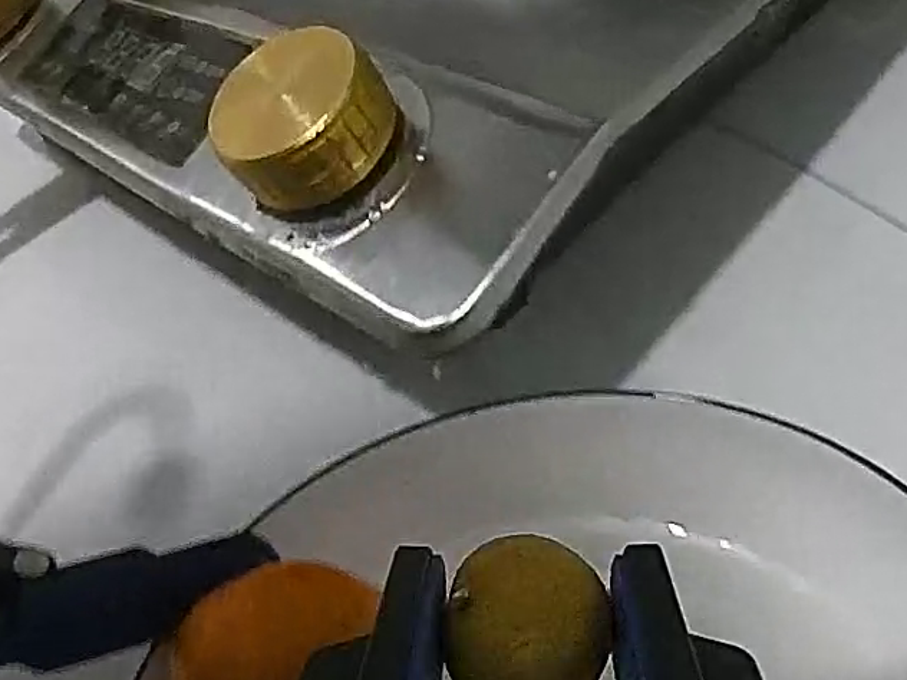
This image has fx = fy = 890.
If the robot picked up the small yellow-green fruit seen at (x=531, y=629) and set it down at the gold knob seen at (x=309, y=119), would the object move farther from the camera or closer to the camera? -> Farther.
Going by the photo, to move the induction cooker seen at (x=510, y=177) to where the gold knob seen at (x=309, y=119) is, would you go right or left? -> Left.
Getting the small yellow-green fruit seen at (x=531, y=629) to the gold knob seen at (x=309, y=119) means moving it which way on screen, right or left? -> Left.
Would a robot that picked up the small yellow-green fruit seen at (x=531, y=629) and carried it to the induction cooker seen at (x=510, y=177) need to move it farther from the camera or closer to the camera? -> Farther.
Picture-wise, does getting the induction cooker seen at (x=510, y=177) to the small yellow-green fruit seen at (x=531, y=629) require moving it down or up? -> Down.
